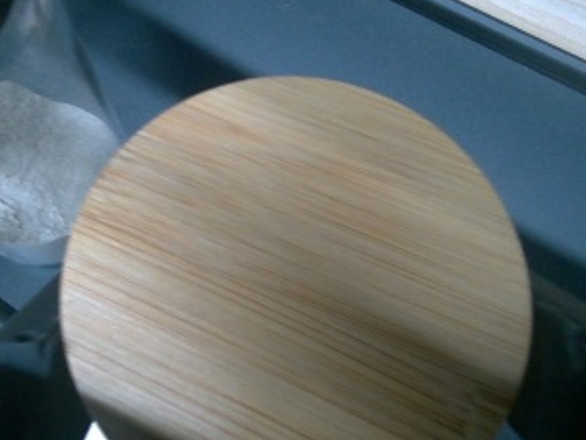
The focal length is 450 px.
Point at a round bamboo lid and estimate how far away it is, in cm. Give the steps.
Location: (294, 286)
Edge pixels: (60, 284), (529, 284)
Apparent size = 529 - 60 = 469 px
Real size ≈ 5.9 cm
Distance from the camera = focal length * real size / apparent size = 450 * 5.9 / 469 = 5.7 cm
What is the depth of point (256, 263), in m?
0.057
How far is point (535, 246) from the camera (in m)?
0.156
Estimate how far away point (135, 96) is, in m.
0.178
